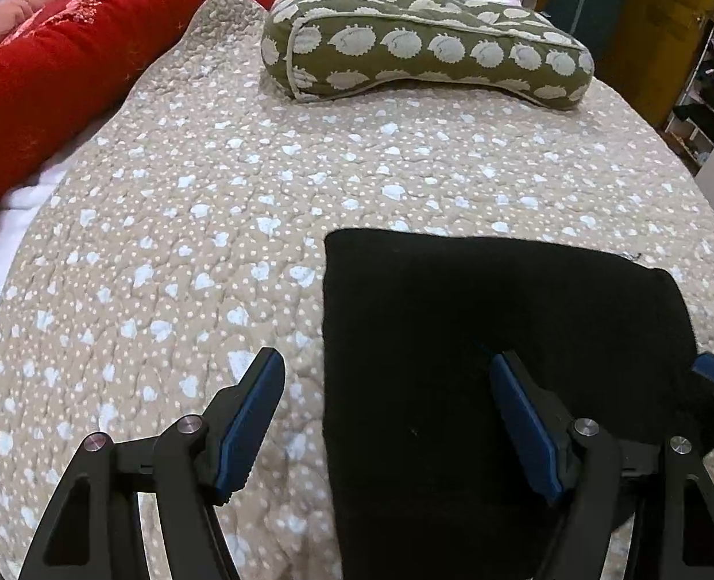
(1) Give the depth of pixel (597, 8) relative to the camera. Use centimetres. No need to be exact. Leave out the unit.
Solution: 180
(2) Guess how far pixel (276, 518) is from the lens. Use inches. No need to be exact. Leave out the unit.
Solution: 5
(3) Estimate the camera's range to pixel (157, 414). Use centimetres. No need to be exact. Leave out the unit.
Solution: 16
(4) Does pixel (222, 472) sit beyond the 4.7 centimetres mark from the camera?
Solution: Yes.
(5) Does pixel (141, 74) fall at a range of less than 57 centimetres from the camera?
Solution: Yes.
